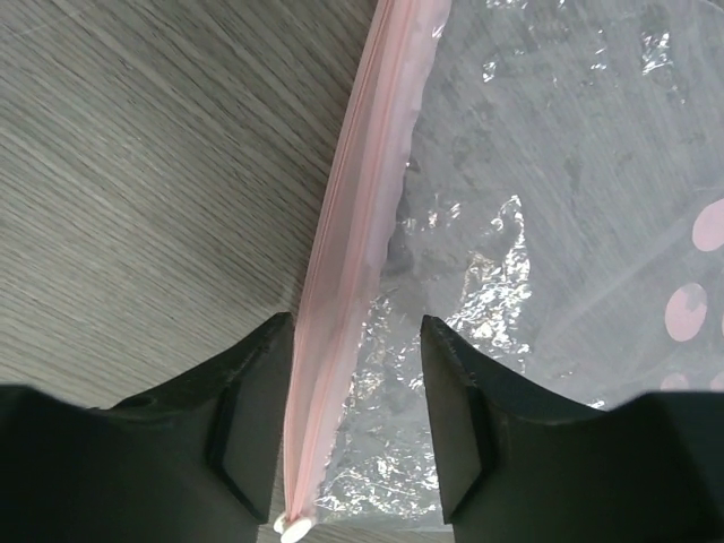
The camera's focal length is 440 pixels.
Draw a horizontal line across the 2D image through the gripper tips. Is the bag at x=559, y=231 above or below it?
Above
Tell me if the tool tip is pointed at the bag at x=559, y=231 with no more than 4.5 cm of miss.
No
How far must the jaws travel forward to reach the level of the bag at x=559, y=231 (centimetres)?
4 cm
